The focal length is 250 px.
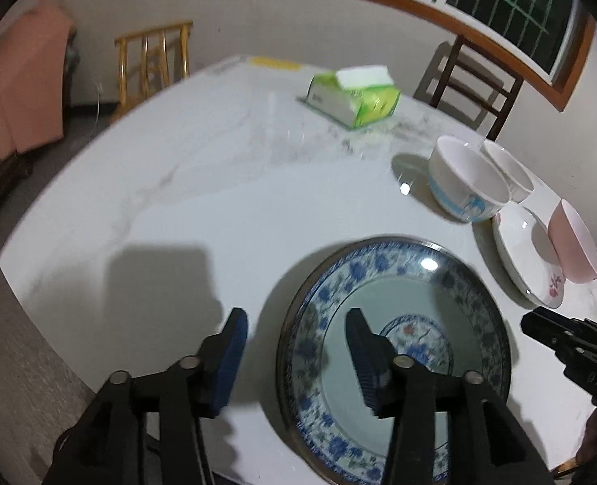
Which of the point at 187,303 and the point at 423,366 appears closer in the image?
the point at 423,366

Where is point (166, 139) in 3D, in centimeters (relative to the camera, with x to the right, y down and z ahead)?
(-17.0, -13.4, 27.2)

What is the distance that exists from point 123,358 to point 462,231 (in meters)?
0.35

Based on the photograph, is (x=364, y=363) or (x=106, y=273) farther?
(x=106, y=273)

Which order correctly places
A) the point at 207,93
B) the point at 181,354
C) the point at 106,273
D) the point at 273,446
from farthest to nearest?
1. the point at 207,93
2. the point at 106,273
3. the point at 181,354
4. the point at 273,446

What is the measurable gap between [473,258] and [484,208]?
0.06 m

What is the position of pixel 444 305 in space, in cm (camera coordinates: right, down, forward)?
(12.4, 5.3, 18.2)

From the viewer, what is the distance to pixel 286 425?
0.11m

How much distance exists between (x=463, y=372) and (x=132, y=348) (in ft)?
0.83

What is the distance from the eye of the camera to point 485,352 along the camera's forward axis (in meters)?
0.15

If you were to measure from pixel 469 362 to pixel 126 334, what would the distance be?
269mm

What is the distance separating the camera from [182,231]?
0.20 meters

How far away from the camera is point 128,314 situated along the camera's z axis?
152mm

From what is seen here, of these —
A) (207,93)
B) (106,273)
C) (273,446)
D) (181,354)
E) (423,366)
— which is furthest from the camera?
(207,93)

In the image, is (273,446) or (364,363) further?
(273,446)

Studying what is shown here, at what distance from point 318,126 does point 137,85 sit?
1.47 meters

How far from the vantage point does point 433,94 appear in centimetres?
85.8

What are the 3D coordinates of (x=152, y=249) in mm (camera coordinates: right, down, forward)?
(-123, 5, 185)

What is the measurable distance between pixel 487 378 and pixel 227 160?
332mm

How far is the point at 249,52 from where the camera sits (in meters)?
0.91

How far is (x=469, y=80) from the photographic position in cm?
72.9

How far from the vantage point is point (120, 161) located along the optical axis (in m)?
0.24

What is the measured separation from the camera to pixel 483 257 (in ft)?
0.76
